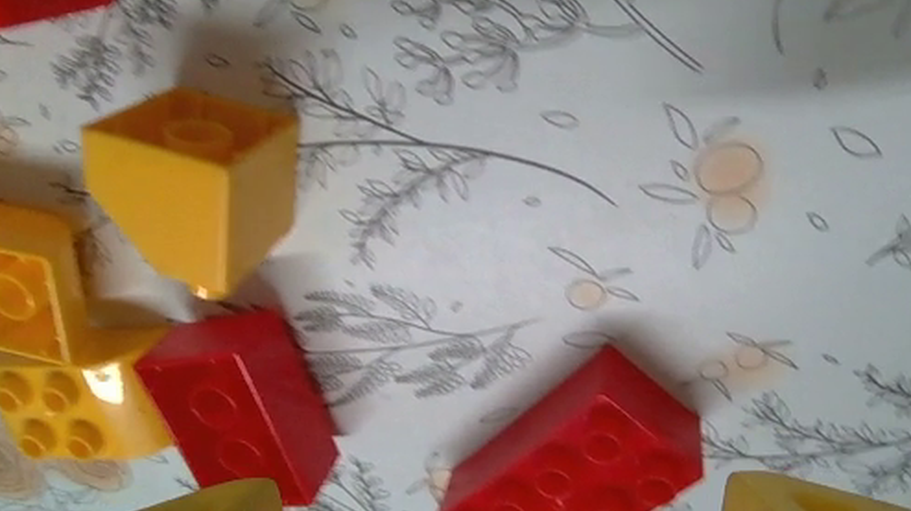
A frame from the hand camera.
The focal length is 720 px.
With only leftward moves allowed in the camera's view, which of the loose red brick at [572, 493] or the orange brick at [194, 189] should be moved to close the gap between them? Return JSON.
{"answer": "the loose red brick"}
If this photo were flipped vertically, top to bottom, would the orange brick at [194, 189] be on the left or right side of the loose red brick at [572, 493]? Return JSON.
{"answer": "left"}
